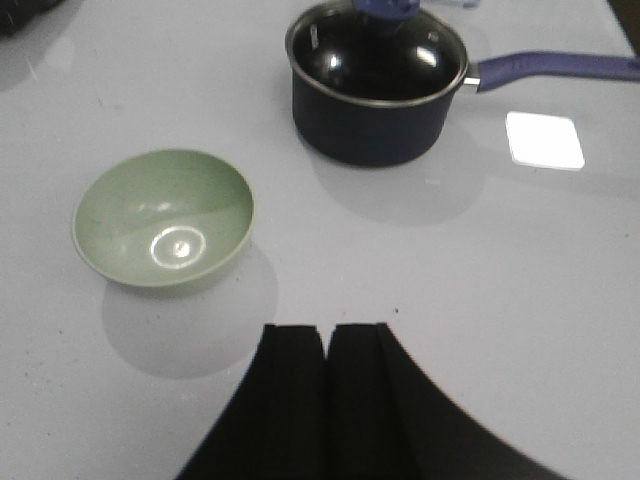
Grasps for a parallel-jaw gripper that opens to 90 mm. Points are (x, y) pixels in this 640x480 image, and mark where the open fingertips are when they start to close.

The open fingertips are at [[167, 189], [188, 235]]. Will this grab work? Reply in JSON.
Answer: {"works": false, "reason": "misses"}

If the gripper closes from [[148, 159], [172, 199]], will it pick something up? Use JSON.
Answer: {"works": true}

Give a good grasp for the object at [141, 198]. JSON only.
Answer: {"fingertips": [[68, 257], [113, 245]]}

